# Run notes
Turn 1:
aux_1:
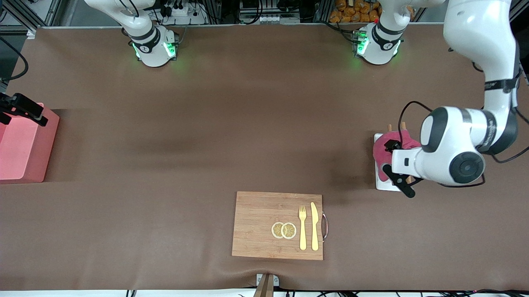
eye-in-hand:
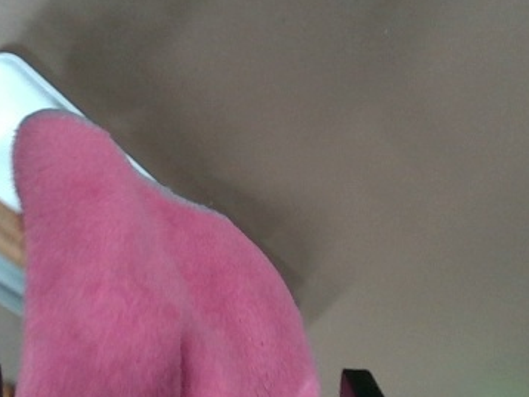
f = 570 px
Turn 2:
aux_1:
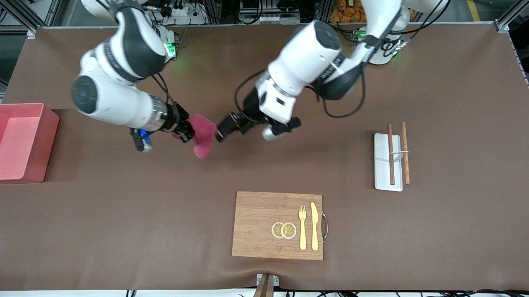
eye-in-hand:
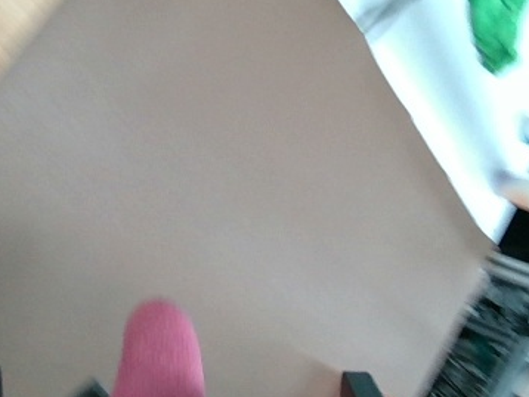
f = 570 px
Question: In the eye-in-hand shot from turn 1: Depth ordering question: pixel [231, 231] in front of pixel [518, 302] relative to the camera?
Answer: yes

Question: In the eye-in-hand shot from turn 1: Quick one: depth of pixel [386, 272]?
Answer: 38.3 cm

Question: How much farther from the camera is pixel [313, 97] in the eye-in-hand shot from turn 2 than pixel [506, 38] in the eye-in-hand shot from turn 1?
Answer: 39.6 cm

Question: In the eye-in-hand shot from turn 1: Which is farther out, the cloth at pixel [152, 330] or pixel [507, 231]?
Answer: pixel [507, 231]

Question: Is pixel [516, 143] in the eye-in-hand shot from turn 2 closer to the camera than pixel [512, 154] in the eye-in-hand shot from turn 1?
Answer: no

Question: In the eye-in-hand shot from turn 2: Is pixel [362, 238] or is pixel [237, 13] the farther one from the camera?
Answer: pixel [362, 238]

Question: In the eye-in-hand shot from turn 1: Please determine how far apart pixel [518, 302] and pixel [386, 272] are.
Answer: 12.0 cm

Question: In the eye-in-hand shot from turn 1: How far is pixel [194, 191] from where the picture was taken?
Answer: 31.1 cm

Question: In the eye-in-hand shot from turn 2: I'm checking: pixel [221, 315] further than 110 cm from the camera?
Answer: no

